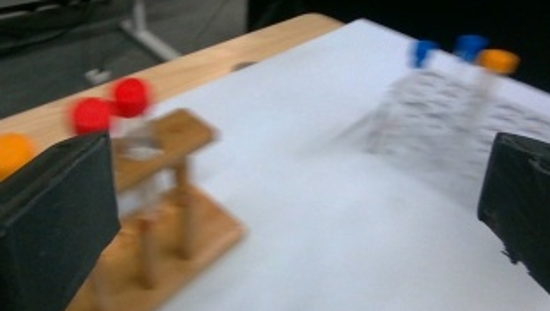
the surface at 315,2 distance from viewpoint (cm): 144.8
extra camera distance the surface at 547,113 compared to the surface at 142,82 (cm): 29.0
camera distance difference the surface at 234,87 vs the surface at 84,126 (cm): 27.5
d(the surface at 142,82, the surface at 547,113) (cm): 49.8
